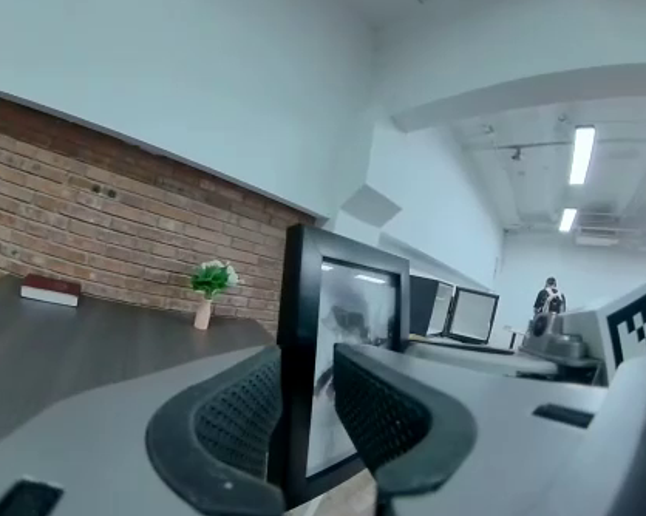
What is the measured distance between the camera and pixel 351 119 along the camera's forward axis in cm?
137.2

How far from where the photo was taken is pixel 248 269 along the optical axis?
1.213 m

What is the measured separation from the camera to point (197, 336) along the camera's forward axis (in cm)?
83.1

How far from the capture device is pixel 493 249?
4.203m

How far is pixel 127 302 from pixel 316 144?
1.252 m

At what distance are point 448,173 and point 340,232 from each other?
1.867 metres

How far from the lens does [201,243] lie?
1036 millimetres

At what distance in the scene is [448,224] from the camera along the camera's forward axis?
8.094ft

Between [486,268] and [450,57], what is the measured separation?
12.790ft

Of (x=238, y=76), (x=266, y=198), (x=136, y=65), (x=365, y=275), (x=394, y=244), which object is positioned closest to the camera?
(x=365, y=275)

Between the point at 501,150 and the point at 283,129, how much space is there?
2.871 m

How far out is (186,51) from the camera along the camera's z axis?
69.6cm

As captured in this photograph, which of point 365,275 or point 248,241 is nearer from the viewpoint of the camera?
point 365,275

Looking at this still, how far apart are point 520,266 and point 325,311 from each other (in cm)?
614.3

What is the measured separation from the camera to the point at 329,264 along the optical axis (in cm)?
12.3

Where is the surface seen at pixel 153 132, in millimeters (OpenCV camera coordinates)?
(-668, -492, 708)

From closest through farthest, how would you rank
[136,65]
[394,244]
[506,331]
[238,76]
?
1. [136,65]
2. [238,76]
3. [394,244]
4. [506,331]

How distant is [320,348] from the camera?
0.115 meters

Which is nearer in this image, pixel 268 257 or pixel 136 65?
pixel 136 65

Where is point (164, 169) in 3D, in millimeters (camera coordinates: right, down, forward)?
(-714, -394, 869)

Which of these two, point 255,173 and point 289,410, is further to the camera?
point 255,173

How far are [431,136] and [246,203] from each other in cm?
200.5

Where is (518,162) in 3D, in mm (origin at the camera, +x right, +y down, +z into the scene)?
(2647, -1212, 2479)
